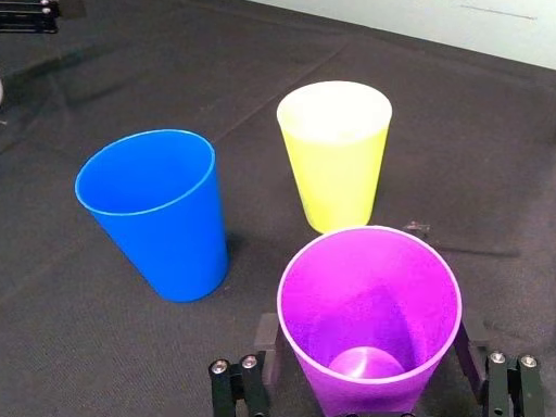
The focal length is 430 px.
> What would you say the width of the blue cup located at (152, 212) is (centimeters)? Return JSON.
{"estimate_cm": 5.9}
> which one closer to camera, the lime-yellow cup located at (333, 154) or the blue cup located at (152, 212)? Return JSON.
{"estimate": "blue cup"}
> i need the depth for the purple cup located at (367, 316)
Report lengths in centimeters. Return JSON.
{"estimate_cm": 19.0}
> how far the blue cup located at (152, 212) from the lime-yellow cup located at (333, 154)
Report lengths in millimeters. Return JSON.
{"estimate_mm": 90}
